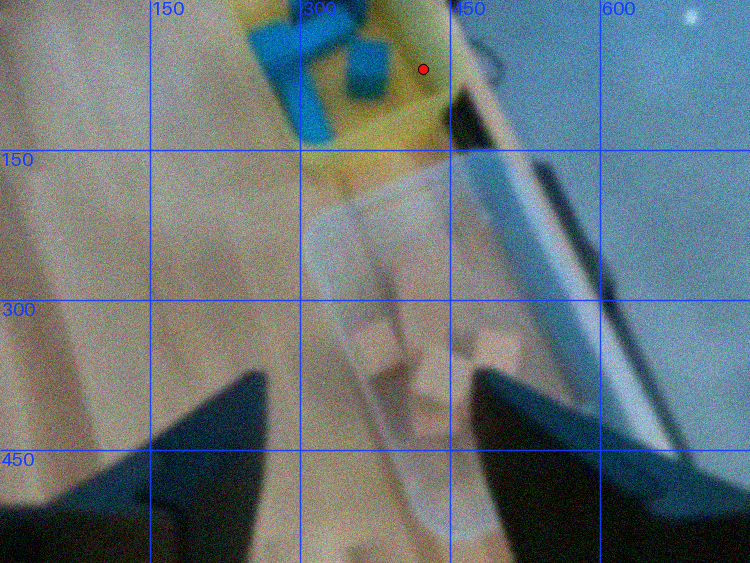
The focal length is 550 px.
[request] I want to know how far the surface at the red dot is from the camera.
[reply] ~41.6 centimeters.
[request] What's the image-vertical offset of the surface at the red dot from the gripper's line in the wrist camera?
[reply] Up 7.2 centimeters.
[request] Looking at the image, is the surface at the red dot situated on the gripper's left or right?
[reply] Right.
